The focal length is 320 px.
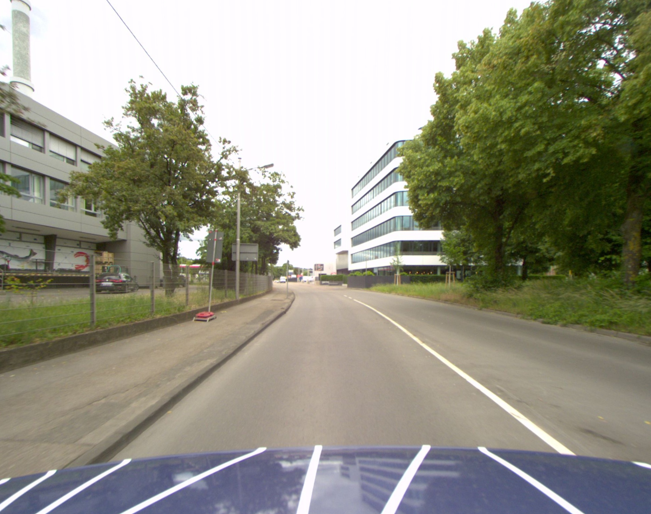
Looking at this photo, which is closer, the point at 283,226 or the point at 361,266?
the point at 283,226

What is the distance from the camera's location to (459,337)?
31.7 ft

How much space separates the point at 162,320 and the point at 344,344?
18.4 ft

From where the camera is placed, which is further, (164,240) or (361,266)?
(361,266)

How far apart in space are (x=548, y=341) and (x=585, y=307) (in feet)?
11.0

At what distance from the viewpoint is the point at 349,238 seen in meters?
79.2

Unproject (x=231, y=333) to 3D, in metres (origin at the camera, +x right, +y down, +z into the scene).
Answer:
(-3.06, 2.49, 10.07)

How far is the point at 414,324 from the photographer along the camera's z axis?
12.4 metres

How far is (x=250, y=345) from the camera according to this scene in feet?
28.6

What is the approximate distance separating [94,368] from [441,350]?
749 cm

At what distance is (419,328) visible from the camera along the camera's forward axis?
11.6 metres

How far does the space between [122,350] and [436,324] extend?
34.6 feet

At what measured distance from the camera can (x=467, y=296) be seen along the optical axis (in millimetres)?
18635

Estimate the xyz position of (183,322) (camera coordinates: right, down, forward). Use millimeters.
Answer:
(-4937, 2284, 10781)

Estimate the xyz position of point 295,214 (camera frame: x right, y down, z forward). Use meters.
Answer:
(-3.89, -5.22, 40.35)

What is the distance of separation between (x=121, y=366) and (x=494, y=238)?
18.5 m

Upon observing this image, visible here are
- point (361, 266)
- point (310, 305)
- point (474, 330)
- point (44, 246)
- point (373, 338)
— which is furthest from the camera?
point (361, 266)

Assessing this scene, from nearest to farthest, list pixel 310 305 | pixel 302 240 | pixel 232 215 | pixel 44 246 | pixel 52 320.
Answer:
pixel 52 320, pixel 310 305, pixel 44 246, pixel 232 215, pixel 302 240

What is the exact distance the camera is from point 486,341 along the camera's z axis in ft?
29.6

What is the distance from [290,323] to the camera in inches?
526

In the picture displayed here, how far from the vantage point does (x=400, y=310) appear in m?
17.8

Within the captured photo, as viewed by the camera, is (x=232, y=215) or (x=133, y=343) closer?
(x=133, y=343)

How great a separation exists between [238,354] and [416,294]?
2090cm
